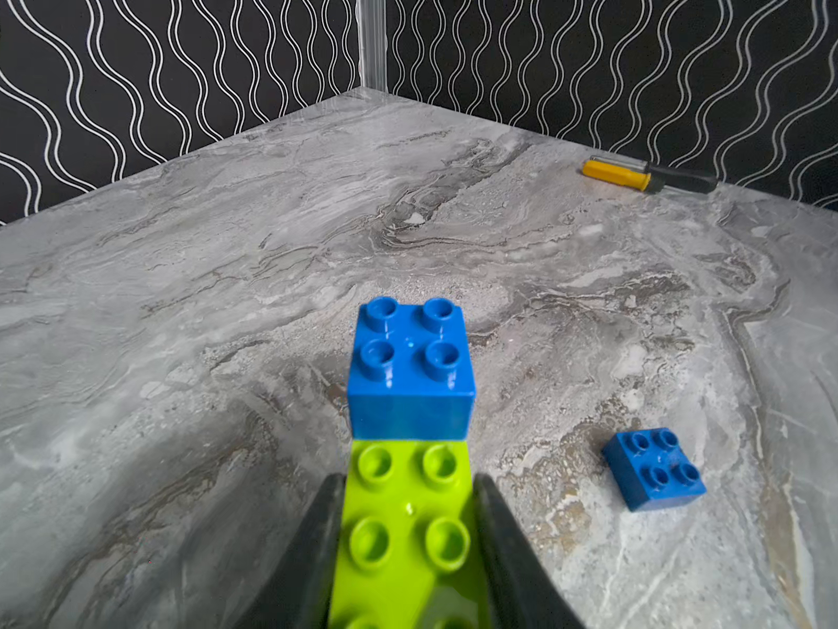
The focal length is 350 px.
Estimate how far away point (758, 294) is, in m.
0.306
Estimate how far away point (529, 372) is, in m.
0.241
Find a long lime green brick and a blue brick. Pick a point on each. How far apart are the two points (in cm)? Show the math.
Long lime green brick: pixel (410, 575), depth ~ 6.9 cm
Blue brick: pixel (410, 389), depth ~ 8.5 cm
Gap across the image ~ 3.0 cm
Depth gap = 8.5 - 6.9 = 1.6 cm
Total distance = sqrt(gap across the image**2 + depth gap**2) = sqrt(3.0**2 + 1.6**2) = 3.4 cm
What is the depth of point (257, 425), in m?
0.206
